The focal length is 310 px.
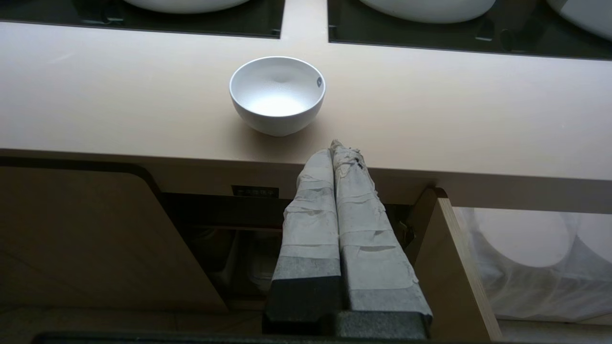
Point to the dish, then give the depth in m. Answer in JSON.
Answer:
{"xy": [277, 93], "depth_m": 0.424}

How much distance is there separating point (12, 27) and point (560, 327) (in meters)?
1.903

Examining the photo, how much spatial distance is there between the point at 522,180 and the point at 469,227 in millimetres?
510

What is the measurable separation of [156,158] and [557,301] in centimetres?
118.8

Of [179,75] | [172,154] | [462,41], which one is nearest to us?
[172,154]

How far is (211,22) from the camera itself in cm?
55.2

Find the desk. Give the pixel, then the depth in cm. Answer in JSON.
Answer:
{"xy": [119, 109], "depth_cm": 41.8}

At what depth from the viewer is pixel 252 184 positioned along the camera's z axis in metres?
0.447

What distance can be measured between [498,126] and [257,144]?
34.7cm

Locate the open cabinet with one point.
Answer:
(200, 210)

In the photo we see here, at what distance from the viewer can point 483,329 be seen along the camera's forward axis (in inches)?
12.98

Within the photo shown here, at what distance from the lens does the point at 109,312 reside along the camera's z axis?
47.15 inches

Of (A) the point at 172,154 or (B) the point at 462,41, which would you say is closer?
(A) the point at 172,154

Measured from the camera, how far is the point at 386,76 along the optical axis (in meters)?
0.493

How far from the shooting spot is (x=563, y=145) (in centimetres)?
43.3

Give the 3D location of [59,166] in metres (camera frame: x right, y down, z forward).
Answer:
(-0.329, -0.008, 0.401)

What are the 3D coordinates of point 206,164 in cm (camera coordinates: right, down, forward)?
(-12.8, -1.1, 38.8)

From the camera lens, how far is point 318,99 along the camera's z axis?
0.368 metres

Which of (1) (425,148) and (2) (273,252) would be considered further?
(2) (273,252)

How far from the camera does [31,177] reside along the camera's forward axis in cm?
41.7
